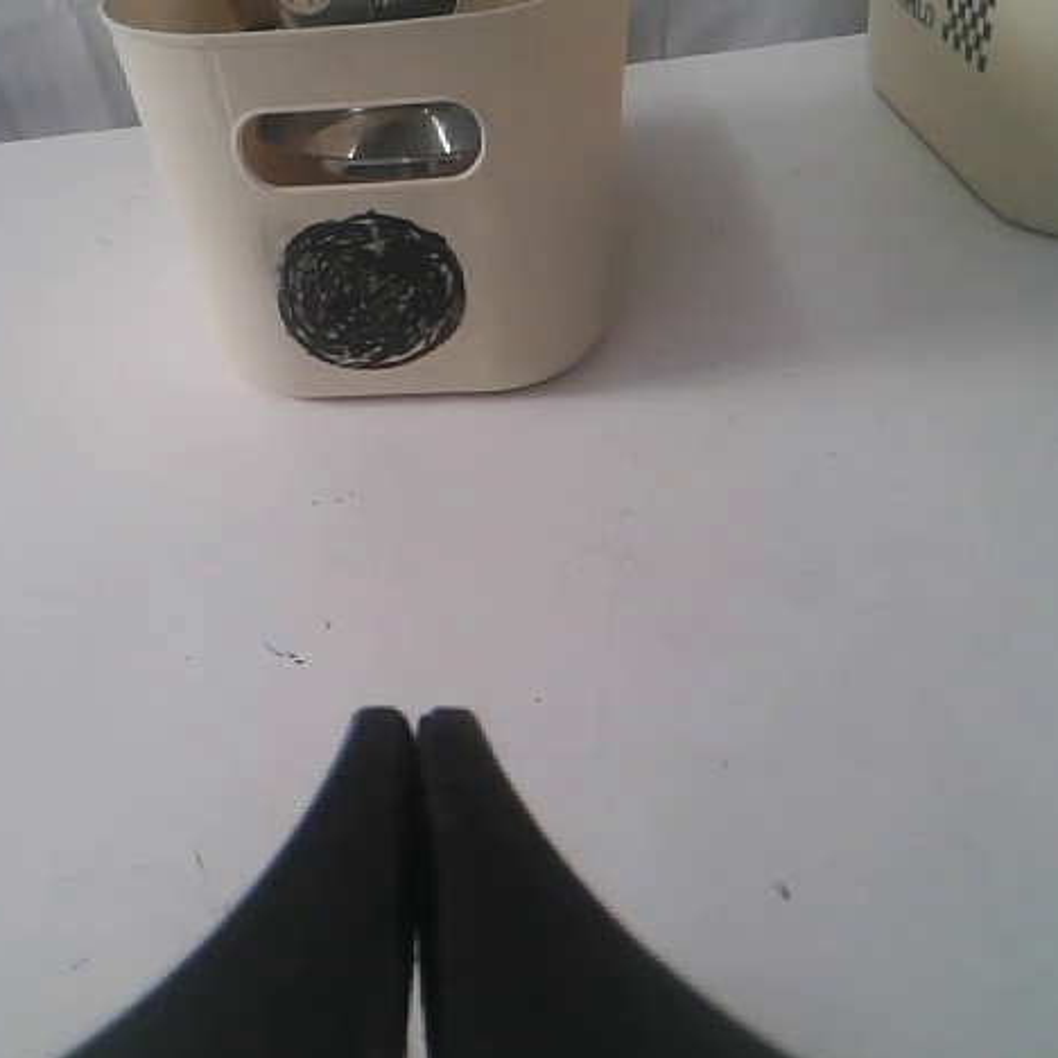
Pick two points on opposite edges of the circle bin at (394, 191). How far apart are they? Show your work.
Actual size ≈ 15.3 cm
Edges: (175, 198), (613, 198)
Apparent size = 613 - 175 = 438 px
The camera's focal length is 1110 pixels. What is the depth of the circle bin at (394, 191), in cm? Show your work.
Depth = focal length * actual size / apparent size = 1110 * 15.3 / 438 = 38.8 cm
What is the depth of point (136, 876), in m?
0.278
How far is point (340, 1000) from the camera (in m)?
0.067
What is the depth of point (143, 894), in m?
0.273
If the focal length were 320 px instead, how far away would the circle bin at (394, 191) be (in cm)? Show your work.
Depth = focal length * actual size / apparent size = 320 * 15.3 / 438 = 11.2 cm
